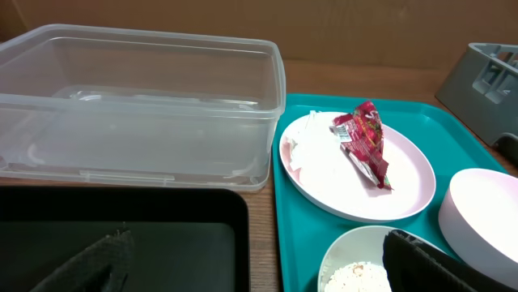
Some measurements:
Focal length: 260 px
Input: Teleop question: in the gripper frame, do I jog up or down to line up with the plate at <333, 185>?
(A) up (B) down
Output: B
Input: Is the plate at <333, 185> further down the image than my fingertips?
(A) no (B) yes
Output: A
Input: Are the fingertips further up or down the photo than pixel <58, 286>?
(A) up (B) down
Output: A
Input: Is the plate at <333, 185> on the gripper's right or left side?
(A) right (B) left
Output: A
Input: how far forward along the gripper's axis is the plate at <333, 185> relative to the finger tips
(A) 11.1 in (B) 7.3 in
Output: B
